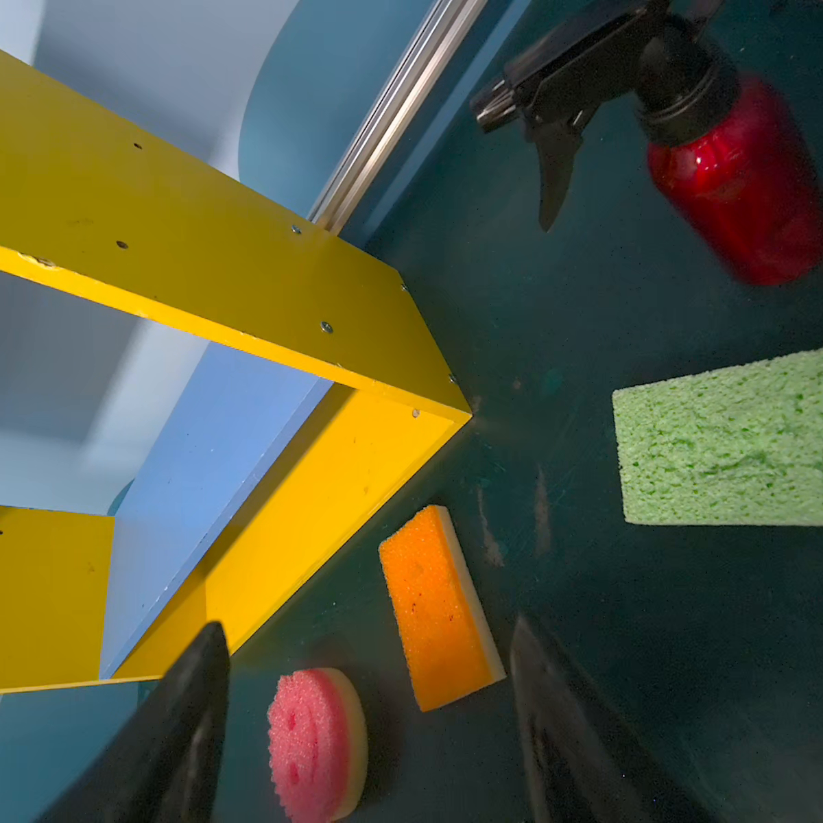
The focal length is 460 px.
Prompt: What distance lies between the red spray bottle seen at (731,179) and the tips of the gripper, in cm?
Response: 22.0 cm

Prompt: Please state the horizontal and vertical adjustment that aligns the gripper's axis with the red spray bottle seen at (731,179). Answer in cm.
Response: 15.4 cm to the right / 6.9 cm up

